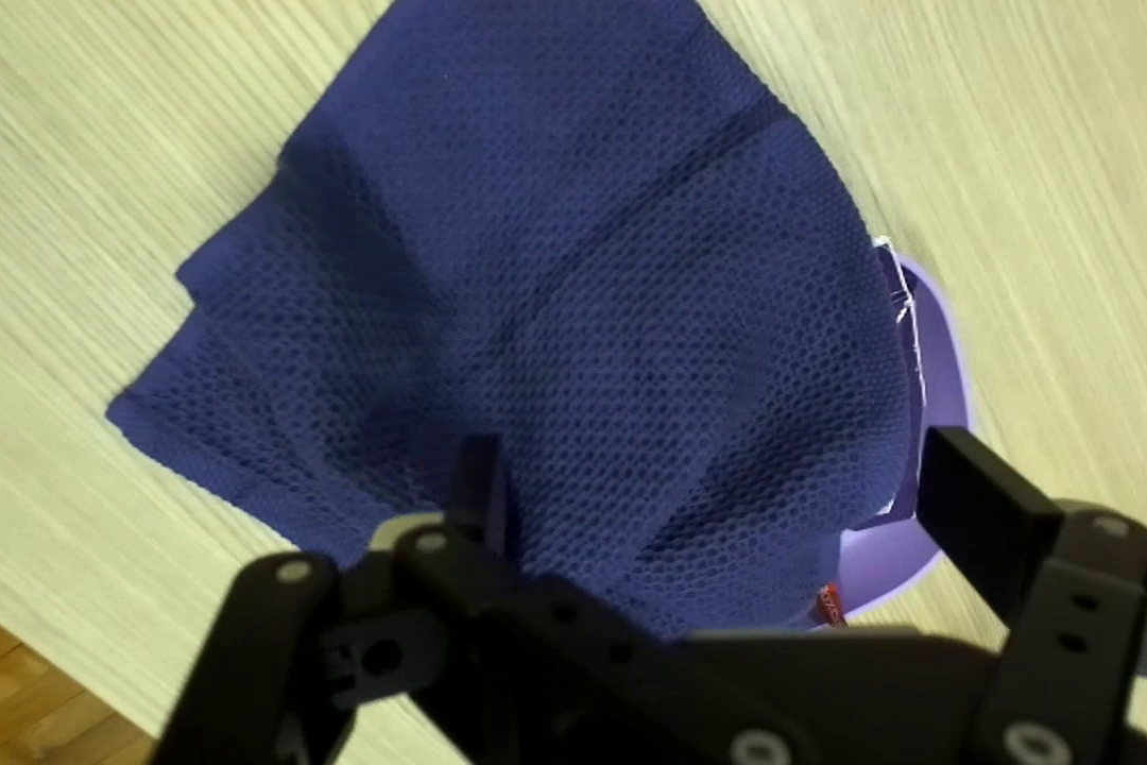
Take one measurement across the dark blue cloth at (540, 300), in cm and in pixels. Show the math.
Real size ≈ 26.1 cm
Opposite edges: (285, 146), (880, 506)
Size in the image = √((880 − 285)² + (506 − 146)²) = 695 px
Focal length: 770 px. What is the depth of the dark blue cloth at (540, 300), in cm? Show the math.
Distance from the camera = focal length × real size / size in the image = 770 × 26.1 / 695 = 28.9 cm
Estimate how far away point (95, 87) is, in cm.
26.3
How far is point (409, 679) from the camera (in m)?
0.109
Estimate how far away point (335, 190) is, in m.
0.275
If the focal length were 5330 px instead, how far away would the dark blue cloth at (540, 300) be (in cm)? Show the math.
Distance from the camera = focal length × real size / size in the image = 5330 × 26.1 / 695 = 200.2 cm
